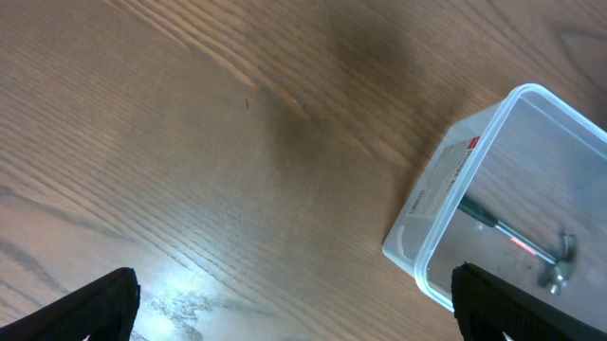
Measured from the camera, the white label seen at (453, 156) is 27 cm away.
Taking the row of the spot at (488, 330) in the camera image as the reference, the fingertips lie above it.
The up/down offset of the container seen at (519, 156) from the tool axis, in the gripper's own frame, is 6 cm down.
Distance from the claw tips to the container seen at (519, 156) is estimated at 35 cm.
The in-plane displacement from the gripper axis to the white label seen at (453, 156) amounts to 13 cm right and 4 cm down.
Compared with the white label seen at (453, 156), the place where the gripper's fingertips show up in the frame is lower.
